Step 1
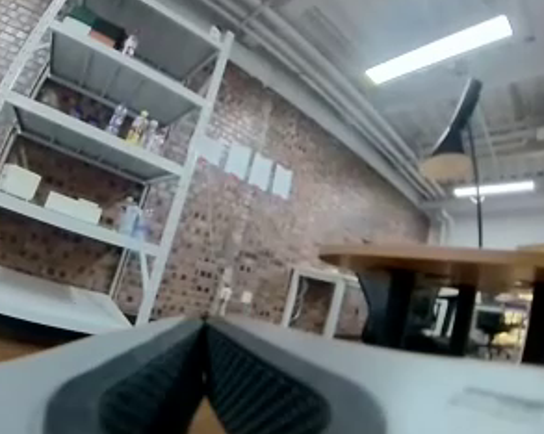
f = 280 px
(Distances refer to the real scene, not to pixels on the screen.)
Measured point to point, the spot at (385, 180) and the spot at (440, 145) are 3.4 meters apart.
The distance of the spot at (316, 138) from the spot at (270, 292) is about 1.6 meters.
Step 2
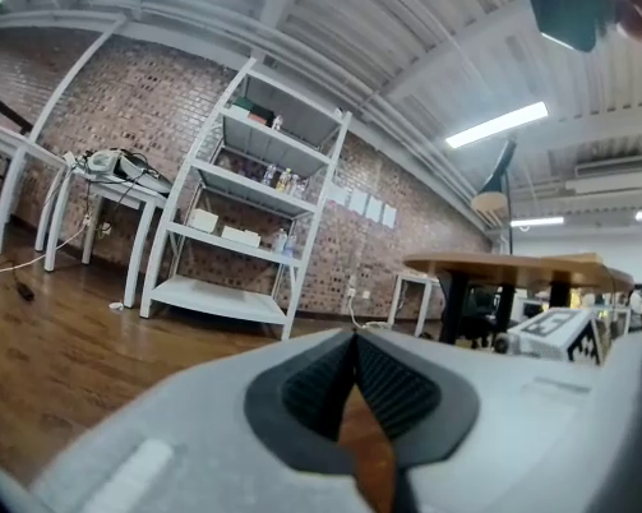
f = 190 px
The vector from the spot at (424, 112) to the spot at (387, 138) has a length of 0.6 meters.
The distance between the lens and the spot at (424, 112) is 1.8 meters.
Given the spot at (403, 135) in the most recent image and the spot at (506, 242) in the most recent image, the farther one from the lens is the spot at (506, 242) in the most recent image.
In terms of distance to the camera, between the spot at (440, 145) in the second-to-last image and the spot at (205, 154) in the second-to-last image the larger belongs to the spot at (205, 154) in the second-to-last image.
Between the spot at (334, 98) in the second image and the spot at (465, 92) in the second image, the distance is 1.6 meters.
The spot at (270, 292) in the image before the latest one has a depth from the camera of 2.5 meters.
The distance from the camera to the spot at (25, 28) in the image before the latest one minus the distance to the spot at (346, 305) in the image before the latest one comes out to -2.1 meters.
